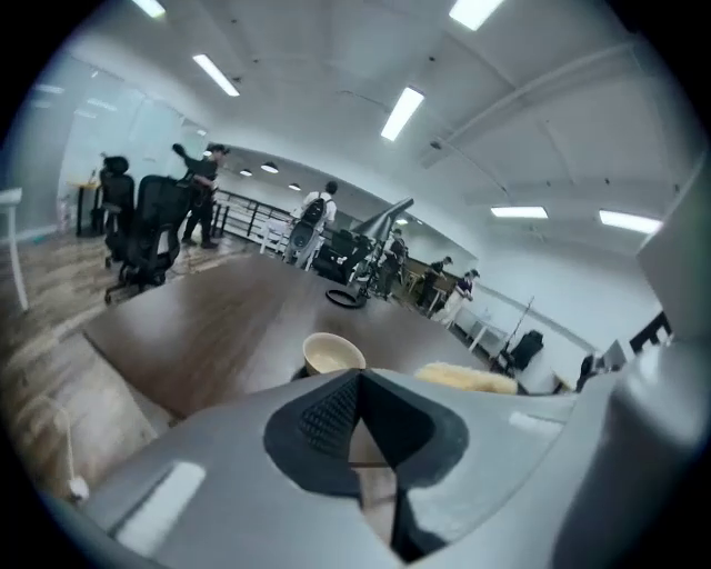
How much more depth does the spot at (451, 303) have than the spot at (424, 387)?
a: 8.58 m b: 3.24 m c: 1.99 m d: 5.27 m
b
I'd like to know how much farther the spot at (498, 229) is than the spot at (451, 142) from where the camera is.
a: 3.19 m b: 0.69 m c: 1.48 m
c
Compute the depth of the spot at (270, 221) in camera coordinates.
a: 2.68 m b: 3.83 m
a
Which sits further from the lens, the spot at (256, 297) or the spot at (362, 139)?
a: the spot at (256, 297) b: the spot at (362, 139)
b
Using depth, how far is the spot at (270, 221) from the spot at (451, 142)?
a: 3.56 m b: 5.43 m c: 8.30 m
a
